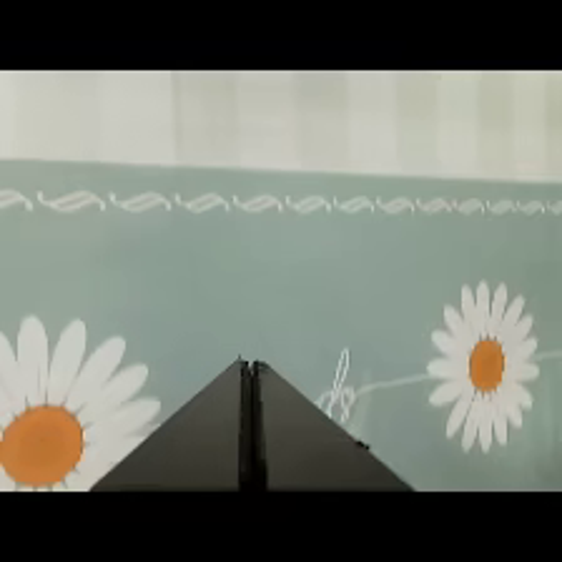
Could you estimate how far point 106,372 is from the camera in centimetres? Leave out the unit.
30.1
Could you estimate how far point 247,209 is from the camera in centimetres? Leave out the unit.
34.2
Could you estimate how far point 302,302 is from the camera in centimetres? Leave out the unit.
36.1
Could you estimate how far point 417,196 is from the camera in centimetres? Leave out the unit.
40.8
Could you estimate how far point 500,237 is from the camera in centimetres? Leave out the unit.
45.1
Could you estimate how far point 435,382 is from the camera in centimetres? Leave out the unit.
41.7
